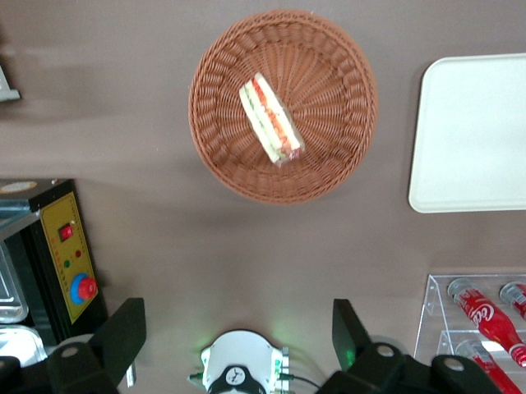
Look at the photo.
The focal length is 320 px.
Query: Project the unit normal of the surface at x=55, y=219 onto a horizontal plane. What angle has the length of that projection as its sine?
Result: 89°.
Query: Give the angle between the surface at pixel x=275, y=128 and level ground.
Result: 41°.
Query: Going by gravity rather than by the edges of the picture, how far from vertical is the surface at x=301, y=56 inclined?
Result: 87°.
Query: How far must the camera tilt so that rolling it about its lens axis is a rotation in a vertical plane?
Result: 70°.
